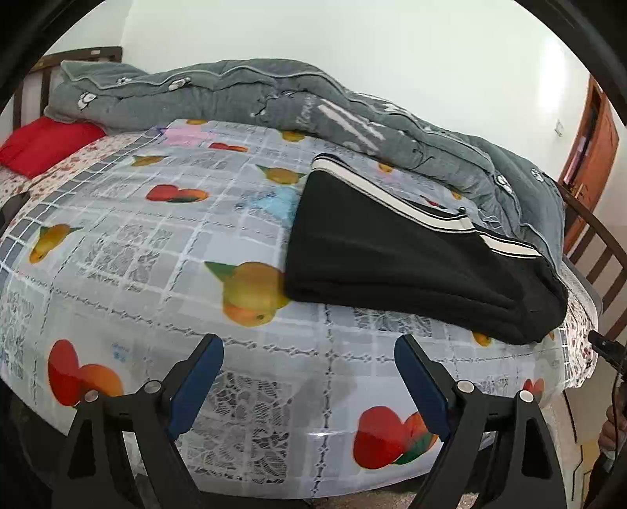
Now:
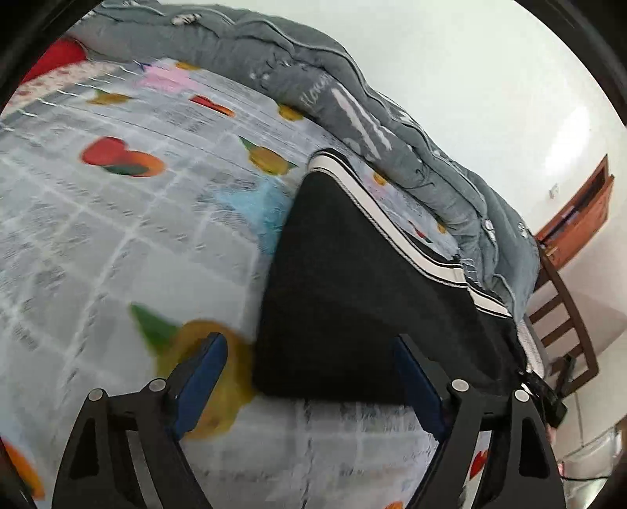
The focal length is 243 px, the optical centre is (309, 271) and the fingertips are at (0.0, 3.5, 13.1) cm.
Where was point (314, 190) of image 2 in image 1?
[313, 184]
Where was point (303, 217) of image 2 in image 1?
[309, 203]
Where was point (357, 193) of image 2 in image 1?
[351, 178]
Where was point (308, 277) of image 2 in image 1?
[320, 239]
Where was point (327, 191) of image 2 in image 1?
[324, 182]
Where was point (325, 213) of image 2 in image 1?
[326, 197]
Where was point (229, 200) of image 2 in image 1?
[257, 203]
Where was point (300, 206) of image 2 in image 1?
[305, 197]
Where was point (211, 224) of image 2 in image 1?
[248, 217]
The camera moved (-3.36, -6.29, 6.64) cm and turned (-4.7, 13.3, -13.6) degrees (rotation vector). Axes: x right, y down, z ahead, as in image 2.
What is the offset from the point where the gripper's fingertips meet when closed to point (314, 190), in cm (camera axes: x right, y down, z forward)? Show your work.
Match in image 1: (313, 184)
Lens distortion: too large to triangulate
Depth by eye ≈ 19.7 cm
Right of the camera ≈ 0.4 cm
Down from the camera ≈ -6.8 cm
Offset = (right, down, depth) - fingertips = (0.4, -6.8, 19.7) - (0.0, 3.5, 13.1) = (0.4, -10.3, 6.6) cm
Between the fingers? no
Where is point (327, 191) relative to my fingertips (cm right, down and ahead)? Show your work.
Match in image 1: (324, 182)
Lens distortion: too large to triangulate
Depth by eye ≈ 20.3 cm
Right of the camera ≈ 1.5 cm
Down from the camera ≈ -7.0 cm
Offset = (right, down, depth) - fingertips = (1.5, -7.0, 20.3) - (0.0, 3.5, 13.1) = (1.5, -10.5, 7.2) cm
Between the fingers? no
